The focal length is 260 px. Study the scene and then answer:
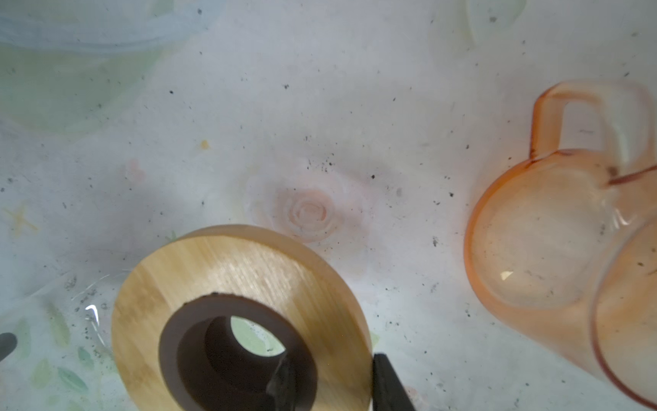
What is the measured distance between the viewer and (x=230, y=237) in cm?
8.2

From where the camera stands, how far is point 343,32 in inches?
6.55

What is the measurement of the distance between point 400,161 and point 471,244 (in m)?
0.07

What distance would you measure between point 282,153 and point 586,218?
0.647ft

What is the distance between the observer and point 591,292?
0.16 meters

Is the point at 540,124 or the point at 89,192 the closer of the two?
the point at 540,124

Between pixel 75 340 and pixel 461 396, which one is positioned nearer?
pixel 461 396

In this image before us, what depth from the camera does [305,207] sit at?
7.13 inches

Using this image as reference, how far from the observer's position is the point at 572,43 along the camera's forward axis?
14.8cm

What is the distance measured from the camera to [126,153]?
198 millimetres

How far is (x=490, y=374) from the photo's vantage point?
173 millimetres

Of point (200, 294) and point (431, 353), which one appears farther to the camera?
point (431, 353)

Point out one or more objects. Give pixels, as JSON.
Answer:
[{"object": "spare wooden ring", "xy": [230, 265]}]

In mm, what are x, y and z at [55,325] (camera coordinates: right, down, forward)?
(-242, 100, 228)

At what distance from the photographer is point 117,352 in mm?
97

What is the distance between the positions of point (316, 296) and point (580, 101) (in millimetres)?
185

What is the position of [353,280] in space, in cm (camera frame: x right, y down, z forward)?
(1.8, 5.0, 18.0)

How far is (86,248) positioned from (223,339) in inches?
7.27
